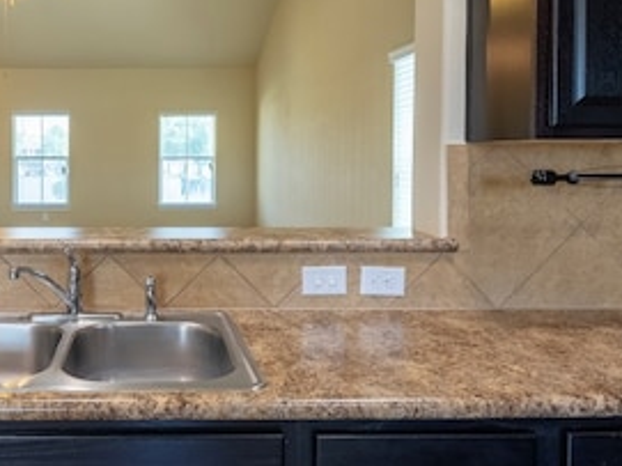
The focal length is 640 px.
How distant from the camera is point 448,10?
1.90 meters

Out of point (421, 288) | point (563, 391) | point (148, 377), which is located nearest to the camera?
point (563, 391)

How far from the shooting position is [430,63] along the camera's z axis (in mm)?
1970

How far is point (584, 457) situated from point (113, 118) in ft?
26.8

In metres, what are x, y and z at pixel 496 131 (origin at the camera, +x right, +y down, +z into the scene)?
(0.45, -0.27, 1.80)

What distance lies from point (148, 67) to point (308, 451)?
8.16 meters

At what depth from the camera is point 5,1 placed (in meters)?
6.59

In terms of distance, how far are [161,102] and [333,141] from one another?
428 cm

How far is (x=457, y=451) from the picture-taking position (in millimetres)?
1305

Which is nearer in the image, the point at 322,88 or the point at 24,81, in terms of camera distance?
the point at 322,88

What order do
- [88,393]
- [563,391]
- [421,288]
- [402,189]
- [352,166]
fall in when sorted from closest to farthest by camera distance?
[88,393], [563,391], [421,288], [402,189], [352,166]

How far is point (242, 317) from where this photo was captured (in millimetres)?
1765

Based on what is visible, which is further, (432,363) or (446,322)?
(446,322)

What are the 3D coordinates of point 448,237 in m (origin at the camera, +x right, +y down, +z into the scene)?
(0.36, 0.00, 1.98)

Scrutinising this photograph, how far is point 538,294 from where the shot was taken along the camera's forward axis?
2.07m

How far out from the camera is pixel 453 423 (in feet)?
4.27

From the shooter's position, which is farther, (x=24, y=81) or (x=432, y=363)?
(x=24, y=81)

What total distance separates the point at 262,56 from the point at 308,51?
2492mm

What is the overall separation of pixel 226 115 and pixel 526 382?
7.95 m

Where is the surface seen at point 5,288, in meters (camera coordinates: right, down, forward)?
(-0.84, 0.16, 1.65)

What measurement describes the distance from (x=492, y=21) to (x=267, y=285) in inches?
35.9

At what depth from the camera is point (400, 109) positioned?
154 inches

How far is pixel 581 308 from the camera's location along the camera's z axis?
6.88 ft
